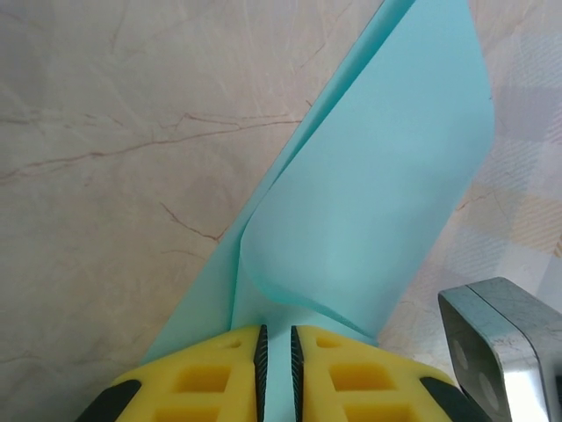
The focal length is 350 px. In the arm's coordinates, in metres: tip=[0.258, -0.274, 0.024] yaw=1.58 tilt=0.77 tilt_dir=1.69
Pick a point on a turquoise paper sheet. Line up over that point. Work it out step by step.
Turquoise paper sheet: at (335, 233)
Going straight down, the gripper lands at: (269, 335)
Gap right in the image ≈ 0.026 m
Gap up in the image ≈ 0.023 m
Image right, in the arm's axes = (cos(yaw), sin(yaw)) = (cos(1.58), sin(1.58)) = (-0.009, 1.000)
Image up, in the arm's axes = (-sin(yaw), cos(yaw)) = (-1.000, -0.009)
Move = gap right × image right + gap up × image up = 0.026 × (-0.009, 1.000) + 0.023 × (-1.000, -0.009) = (-0.023, 0.026) m
Goal = tip + move = (0.258, -0.274) + (-0.023, 0.026) = (0.235, -0.248) m
Distance to move = √((-0.023)² + 0.026²) = 0.035 m
Lined up before moving (within 0.02 m)? 0.035 ≥ 0.02, so no
